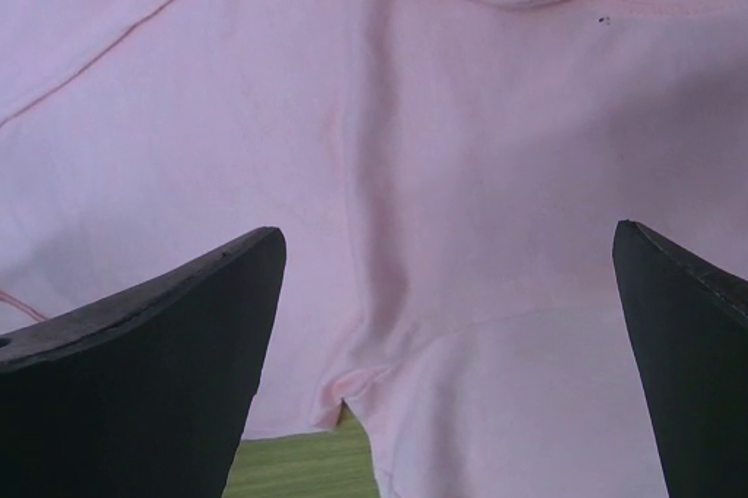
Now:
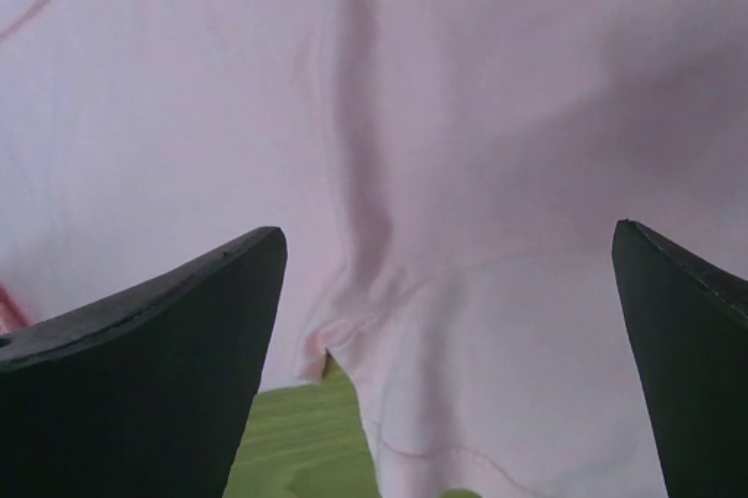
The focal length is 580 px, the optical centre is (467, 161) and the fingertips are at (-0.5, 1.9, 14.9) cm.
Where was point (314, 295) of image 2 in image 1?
[333, 345]
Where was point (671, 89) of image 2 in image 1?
[671, 161]
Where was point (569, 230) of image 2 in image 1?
[577, 289]
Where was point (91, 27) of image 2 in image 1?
[134, 84]
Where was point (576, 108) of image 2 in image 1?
[583, 176]
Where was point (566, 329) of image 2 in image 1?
[575, 384]
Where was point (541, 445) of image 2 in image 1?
out of view
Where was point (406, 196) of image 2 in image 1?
[422, 253]
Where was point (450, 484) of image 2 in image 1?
out of view
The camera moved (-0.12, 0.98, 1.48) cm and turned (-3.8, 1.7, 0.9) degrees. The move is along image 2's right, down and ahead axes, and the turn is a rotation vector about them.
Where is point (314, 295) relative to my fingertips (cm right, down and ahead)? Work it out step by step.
In image 1: (333, 345)
Lens distortion: small
Corrected for the turn = (333, 345) rotated by (3.8, -1.7, -0.9) degrees = (320, 307)
Shift in y = 307 - 295 = 12 px
Pixels from centre = 307 - 161 = 146 px
Depth = (focal length * move down - pixels from centre * move ahead) / shift = (580 * 0.98 - 146 * 1.48) / 12 = (568.4 - 216.08) / 12 = 352.32 / 12 = 29.4 cm
Right of the camera = (x - centre x) * depth / focal length = (314 - 467) * 29.4 / 580 = -7.8 cm
Down from the camera = (y - centre y) * depth / focal length = (295 - 161) * 29.4 / 580 = 6.8 cm
From the fingertips = (right, down, depth) - fingertips = (-7.8, 6.8, 29.4) - (-0.5, 1.9, 14.9) = (-7.3, 4.9, 14.5) cm
Between the fingers? no
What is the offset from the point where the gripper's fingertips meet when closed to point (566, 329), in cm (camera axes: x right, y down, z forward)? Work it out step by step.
In image 1: (575, 384)
Lens distortion: small, but the shift is too small to rely on once the turn is undone
Estimated depth ~ 23.3 cm
Right of the camera = (x - centre x) * depth / focal length = (566 - 467) * 23.3 / 580 = 4.0 cm
Down from the camera = (y - centre y) * depth / focal length = (329 - 161) * 23.3 / 580 = 6.7 cm
From the fingertips = (right, down, depth) - fingertips = (4.0, 6.7, 23.3) - (-0.5, 1.9, 14.9) = (4.5, 4.8, 8.4) cm
Between the fingers? no
